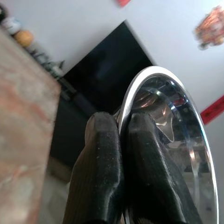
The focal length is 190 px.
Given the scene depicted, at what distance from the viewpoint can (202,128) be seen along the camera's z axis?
0.609 ft

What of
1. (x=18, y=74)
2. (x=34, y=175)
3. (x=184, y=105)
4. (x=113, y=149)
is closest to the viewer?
(x=113, y=149)

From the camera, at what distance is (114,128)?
0.260 ft

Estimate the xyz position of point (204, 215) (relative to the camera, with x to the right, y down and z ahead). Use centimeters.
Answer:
(8.0, 9.0, 16.7)

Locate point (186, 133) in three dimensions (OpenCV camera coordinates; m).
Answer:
(0.073, 0.021, 0.187)

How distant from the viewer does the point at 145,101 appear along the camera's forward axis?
0.15 metres

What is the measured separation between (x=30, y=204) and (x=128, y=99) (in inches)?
10.89

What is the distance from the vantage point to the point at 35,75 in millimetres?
747

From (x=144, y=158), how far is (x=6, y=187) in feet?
0.92

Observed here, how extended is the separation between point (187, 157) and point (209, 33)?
64.45 inches

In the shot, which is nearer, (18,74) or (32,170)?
(32,170)

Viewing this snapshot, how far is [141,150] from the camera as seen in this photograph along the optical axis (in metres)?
0.07

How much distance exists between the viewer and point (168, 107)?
0.18 m

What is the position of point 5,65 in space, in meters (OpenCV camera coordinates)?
(-0.328, -0.144, 0.566)

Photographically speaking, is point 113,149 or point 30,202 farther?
point 30,202

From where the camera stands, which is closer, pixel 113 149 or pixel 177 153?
pixel 113 149

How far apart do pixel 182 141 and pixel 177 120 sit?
2.1cm

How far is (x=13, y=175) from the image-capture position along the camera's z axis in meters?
0.30

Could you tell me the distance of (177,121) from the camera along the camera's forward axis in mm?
185

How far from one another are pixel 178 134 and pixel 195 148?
0.078ft

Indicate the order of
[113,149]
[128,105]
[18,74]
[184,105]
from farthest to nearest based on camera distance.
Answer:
1. [18,74]
2. [184,105]
3. [128,105]
4. [113,149]

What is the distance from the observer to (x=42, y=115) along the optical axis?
1.778ft

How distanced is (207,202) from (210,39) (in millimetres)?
1668
